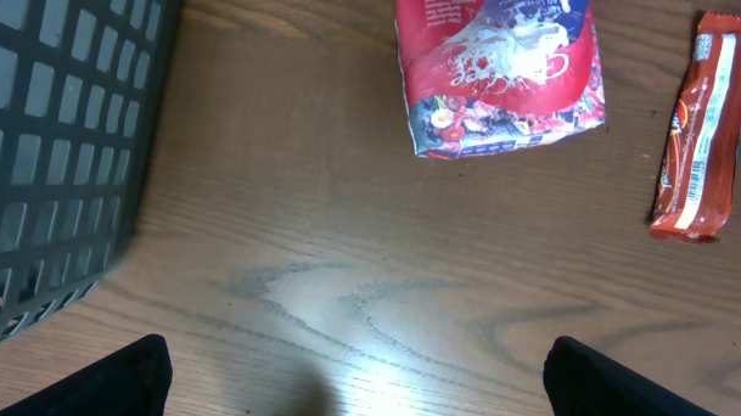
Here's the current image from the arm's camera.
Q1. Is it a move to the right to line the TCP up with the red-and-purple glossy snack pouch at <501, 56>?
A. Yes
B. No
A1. A.

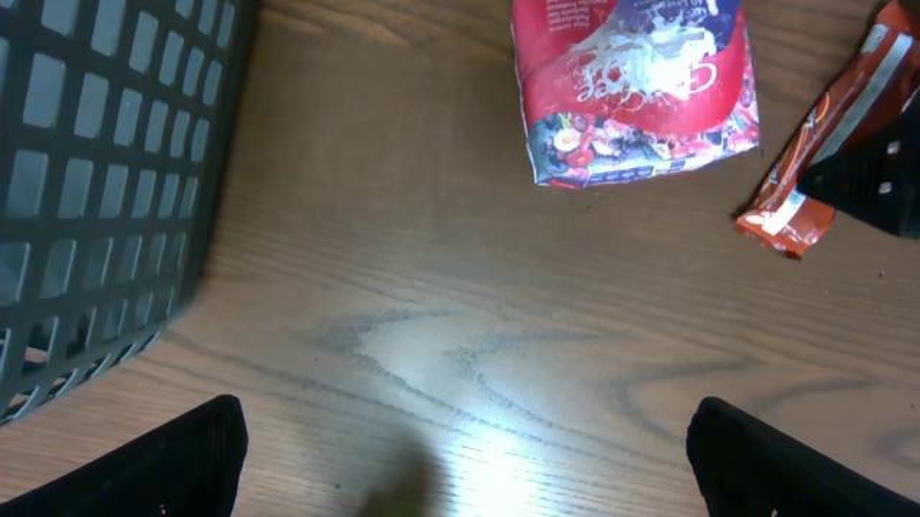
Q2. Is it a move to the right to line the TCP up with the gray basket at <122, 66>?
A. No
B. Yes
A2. A.

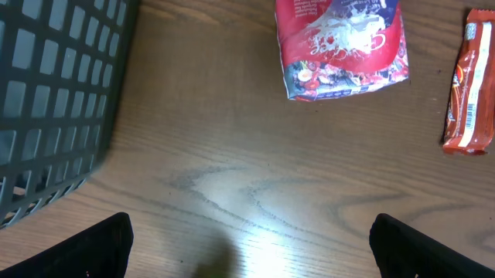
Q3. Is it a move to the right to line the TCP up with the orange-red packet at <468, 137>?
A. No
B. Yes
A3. B.

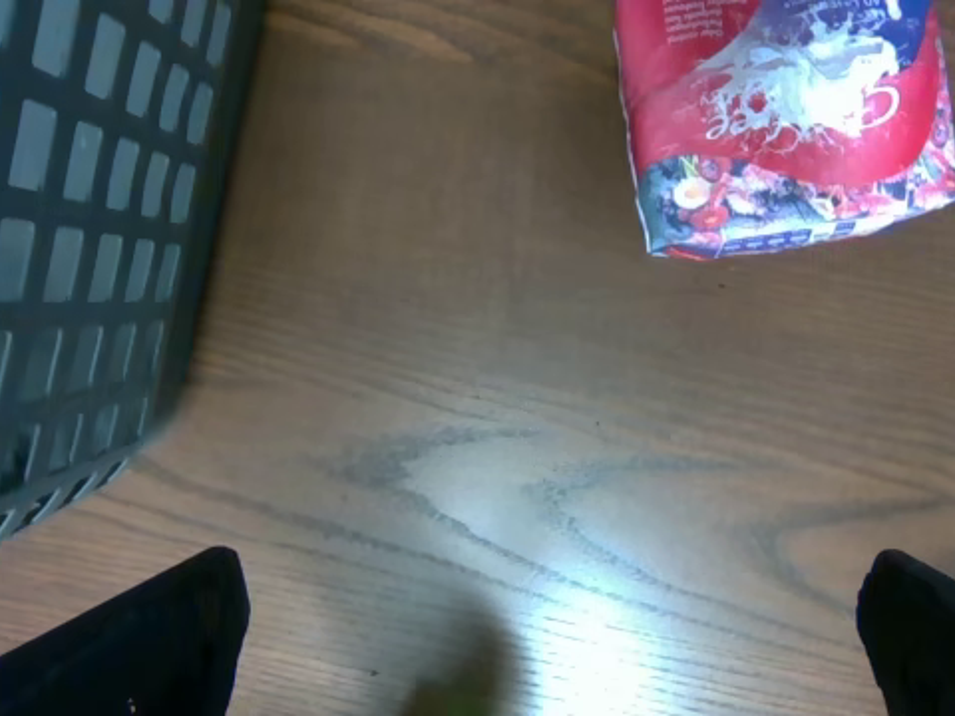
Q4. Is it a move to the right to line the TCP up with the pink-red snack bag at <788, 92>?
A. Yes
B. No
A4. A.

